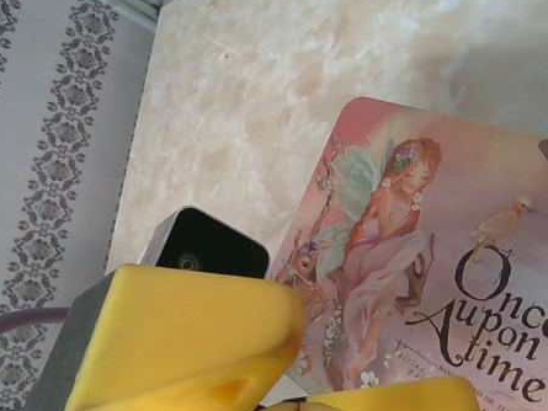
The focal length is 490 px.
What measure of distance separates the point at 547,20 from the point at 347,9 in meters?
0.194

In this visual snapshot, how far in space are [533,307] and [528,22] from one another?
223 millimetres

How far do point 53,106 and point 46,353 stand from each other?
1.193 ft

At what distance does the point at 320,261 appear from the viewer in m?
0.301

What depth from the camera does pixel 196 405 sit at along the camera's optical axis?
76mm

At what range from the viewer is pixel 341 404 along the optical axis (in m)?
0.131

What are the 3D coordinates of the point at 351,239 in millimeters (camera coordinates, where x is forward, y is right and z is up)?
(289, 47, -21)

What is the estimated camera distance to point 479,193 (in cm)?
23.9

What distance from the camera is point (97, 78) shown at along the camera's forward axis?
78.3cm

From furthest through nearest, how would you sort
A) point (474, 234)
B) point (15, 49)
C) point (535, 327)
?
point (15, 49) > point (474, 234) > point (535, 327)

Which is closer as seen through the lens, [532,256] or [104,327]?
[104,327]

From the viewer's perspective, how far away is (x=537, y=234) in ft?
0.701

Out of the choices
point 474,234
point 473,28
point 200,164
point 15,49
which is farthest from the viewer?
point 15,49

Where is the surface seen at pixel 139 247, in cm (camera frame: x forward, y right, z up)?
(64.1, -17.6, -5.7)

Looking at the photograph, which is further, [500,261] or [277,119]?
[277,119]

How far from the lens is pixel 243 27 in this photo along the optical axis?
595mm

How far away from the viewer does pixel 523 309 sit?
20.9 centimetres

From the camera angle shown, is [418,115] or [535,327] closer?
[535,327]

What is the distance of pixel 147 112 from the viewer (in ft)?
2.379

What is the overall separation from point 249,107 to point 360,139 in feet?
0.860

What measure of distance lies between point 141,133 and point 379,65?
41.2 centimetres

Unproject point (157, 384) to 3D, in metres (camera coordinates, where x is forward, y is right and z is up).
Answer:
(0.073, -0.018, -0.028)

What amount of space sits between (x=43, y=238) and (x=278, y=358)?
0.721m
